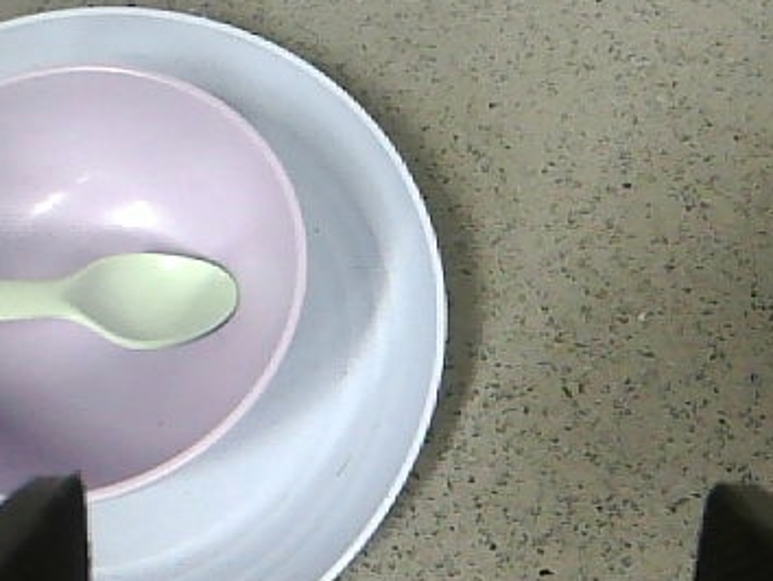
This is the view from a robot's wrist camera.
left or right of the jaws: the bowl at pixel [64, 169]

left

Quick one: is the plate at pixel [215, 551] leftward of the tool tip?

yes

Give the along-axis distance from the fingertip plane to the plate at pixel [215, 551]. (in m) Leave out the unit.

0.170

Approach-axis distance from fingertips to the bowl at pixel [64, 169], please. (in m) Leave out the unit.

0.238

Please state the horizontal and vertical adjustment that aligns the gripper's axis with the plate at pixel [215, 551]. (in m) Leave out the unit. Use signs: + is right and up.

(-0.054, -0.117)

